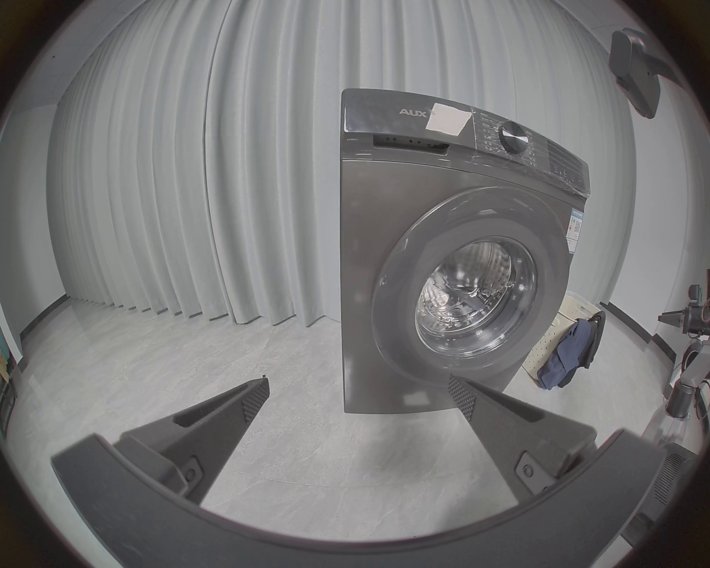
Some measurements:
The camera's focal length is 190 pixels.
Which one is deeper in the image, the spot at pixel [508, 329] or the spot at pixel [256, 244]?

spot at pixel [256, 244]

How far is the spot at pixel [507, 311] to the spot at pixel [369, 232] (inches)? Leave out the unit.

16.8

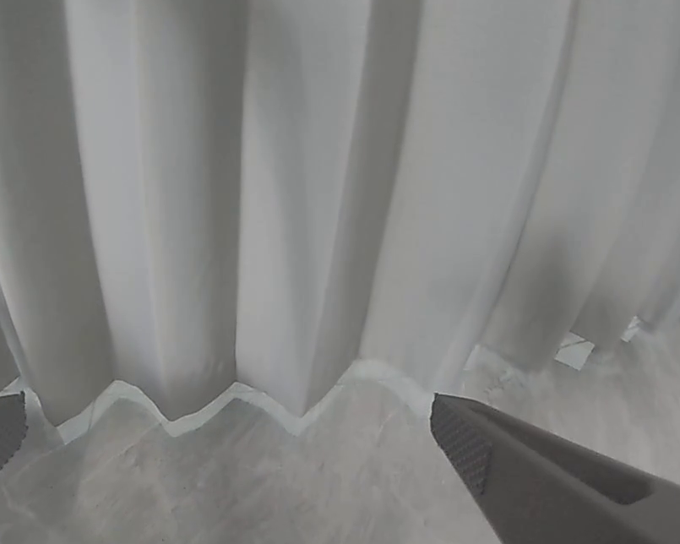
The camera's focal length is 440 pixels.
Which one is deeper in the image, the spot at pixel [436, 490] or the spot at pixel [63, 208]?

spot at pixel [436, 490]

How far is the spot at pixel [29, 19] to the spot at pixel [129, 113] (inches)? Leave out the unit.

6.0

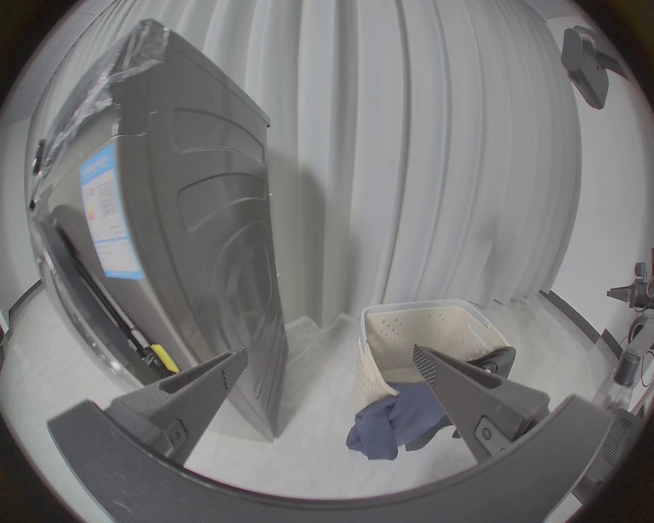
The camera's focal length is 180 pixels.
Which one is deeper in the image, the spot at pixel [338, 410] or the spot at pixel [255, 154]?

spot at pixel [338, 410]

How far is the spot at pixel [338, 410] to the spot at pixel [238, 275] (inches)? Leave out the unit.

21.9

